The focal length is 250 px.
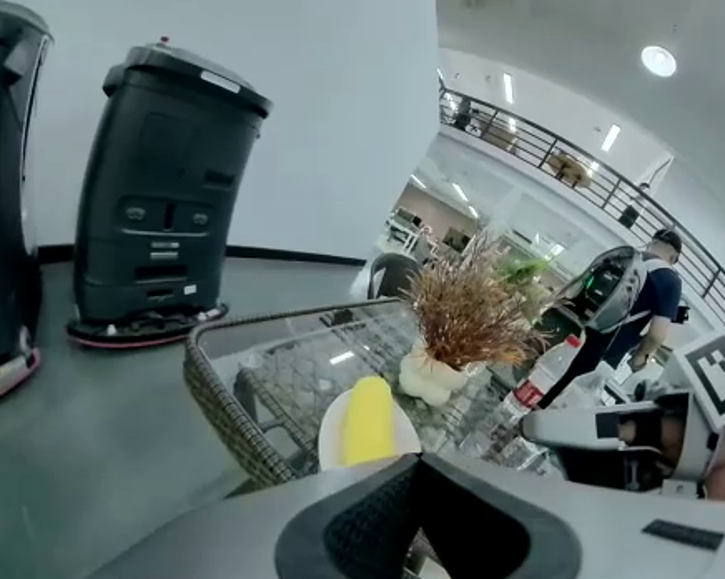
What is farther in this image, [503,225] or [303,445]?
[503,225]

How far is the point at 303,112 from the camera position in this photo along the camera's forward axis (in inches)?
66.23

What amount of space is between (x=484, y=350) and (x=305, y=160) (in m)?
2.091

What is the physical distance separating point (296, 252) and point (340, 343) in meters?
2.151

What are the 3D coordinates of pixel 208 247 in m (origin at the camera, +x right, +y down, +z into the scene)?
(-0.627, -0.185, 0.998)

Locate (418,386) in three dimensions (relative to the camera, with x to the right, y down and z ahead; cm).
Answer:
(8.4, 15.0, 36.1)

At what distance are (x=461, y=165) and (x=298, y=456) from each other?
543.9cm

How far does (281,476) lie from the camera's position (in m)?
0.190

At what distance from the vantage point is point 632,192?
295.2cm

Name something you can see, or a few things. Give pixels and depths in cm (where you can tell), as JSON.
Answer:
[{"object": "corn", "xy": [369, 418], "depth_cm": 24.3}, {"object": "plate", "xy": [331, 438]}]

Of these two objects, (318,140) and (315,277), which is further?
(315,277)

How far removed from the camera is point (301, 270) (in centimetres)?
233.5

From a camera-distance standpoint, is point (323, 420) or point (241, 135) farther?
point (241, 135)

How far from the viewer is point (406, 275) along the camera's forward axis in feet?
4.896

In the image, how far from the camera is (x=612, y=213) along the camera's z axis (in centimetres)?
320.2

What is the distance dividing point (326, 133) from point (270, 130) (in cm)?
50.8

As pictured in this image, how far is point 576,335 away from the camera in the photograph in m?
0.422

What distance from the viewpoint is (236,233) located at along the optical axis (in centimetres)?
187.8
